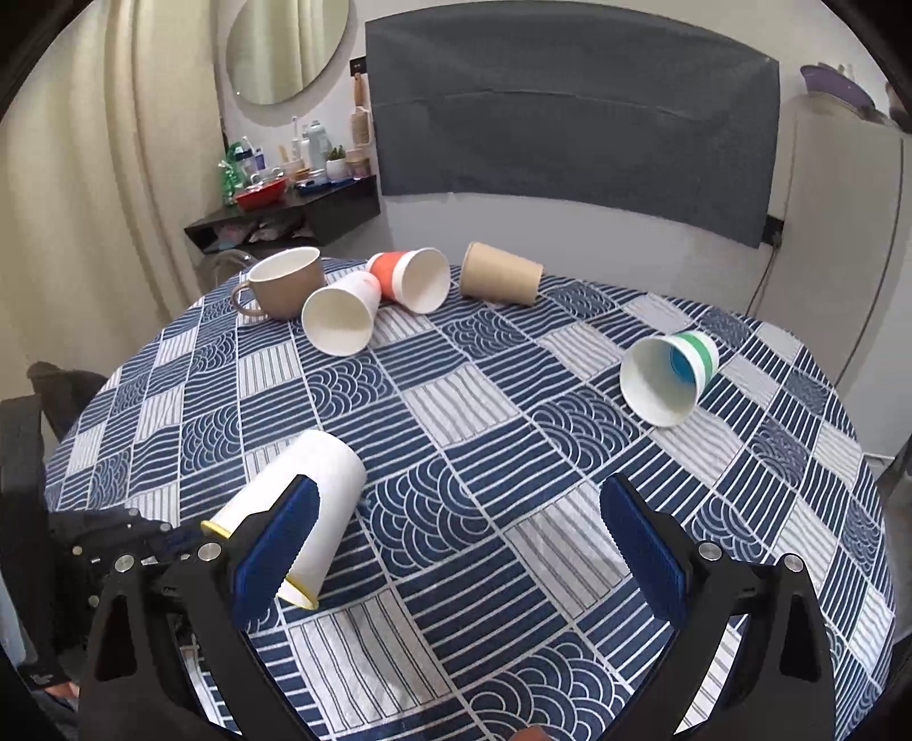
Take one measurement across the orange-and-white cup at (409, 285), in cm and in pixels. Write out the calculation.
Real size ≈ 6.7 cm
Edge pixels: (406, 251), (412, 311)
Size in the image = sqrt((412 - 406)^2 + (311 - 251)^2) = 60 px
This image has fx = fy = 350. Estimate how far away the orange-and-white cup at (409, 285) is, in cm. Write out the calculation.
Distance = focal length * real size / size in the image = 350 * 6.7 / 60 = 39.1 cm
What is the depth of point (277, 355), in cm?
35.3
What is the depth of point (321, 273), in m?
0.400
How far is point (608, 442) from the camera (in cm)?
24.9
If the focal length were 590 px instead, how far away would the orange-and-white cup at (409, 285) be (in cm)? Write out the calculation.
Distance = focal length * real size / size in the image = 590 * 6.7 / 60 = 65.9 cm
